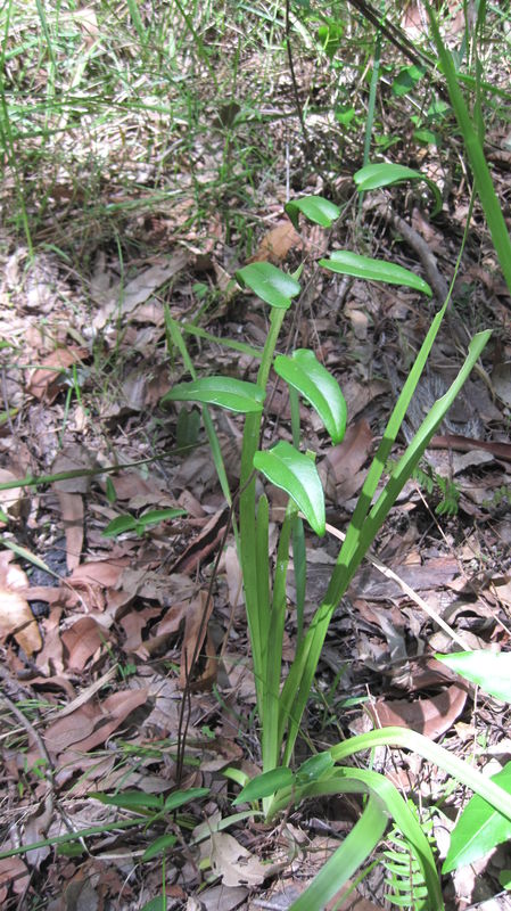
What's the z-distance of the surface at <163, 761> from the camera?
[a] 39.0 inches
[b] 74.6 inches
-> a
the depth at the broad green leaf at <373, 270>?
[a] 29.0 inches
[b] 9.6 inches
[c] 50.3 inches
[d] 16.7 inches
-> a
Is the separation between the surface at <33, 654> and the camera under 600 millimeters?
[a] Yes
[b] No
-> b
